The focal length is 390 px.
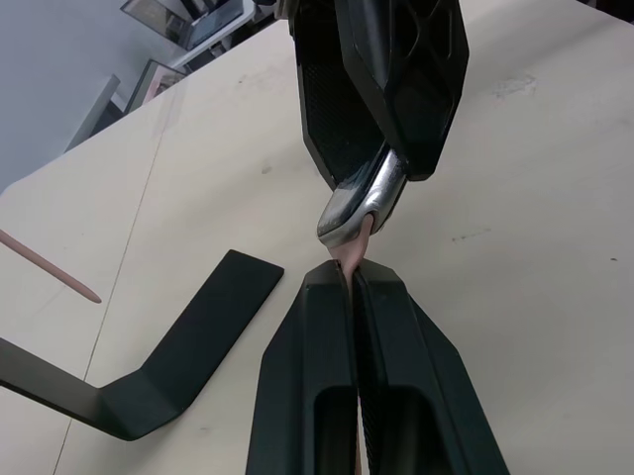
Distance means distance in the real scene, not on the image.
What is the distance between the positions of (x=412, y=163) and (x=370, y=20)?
34 millimetres

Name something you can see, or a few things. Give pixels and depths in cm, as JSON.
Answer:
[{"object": "pink strap", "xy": [357, 249], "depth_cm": 8.9}]

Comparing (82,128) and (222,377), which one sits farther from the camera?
(82,128)

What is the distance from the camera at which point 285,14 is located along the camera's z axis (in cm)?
12.9

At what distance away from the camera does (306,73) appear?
0.134 m

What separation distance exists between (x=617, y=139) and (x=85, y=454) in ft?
1.166

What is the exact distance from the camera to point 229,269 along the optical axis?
29.2 centimetres

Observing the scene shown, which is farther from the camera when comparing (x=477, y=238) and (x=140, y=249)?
(x=140, y=249)

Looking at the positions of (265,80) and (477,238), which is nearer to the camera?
(477,238)

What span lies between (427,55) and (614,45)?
221 millimetres

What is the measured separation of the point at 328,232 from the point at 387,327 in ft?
0.117

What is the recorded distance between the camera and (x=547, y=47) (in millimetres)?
260

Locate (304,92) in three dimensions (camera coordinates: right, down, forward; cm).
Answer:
(-0.4, -5.0, 13.6)

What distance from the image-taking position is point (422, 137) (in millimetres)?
86

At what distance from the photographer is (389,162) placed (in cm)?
9.1

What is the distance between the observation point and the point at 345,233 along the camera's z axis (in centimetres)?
9.1

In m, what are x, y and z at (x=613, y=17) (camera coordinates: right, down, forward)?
(0.190, -0.139, 0.245)

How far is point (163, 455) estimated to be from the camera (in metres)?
0.215
